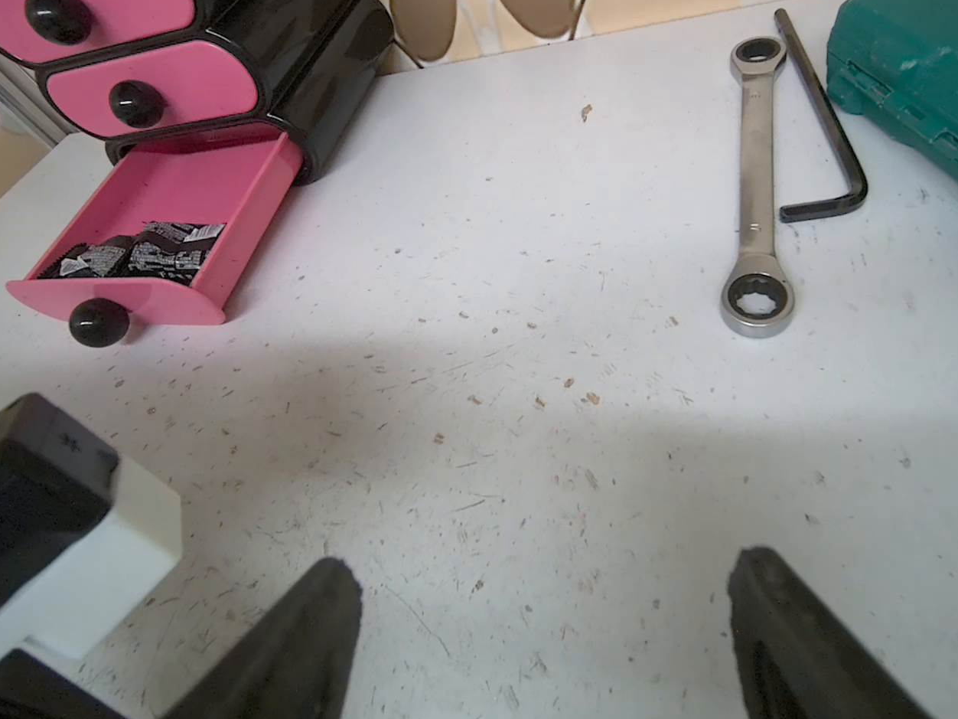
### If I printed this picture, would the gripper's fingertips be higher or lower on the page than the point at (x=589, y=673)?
Higher.

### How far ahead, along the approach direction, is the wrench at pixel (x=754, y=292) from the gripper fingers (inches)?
6.8 in.

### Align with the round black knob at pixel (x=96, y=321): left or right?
Left.

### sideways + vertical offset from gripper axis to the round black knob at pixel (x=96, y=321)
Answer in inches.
11.4 in to the left and 3.0 in down.

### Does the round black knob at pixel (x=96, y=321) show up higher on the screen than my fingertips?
Yes.

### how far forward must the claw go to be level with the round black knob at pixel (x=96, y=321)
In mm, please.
229 mm.

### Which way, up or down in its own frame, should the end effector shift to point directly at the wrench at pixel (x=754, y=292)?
Down.

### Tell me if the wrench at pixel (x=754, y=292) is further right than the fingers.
Yes.

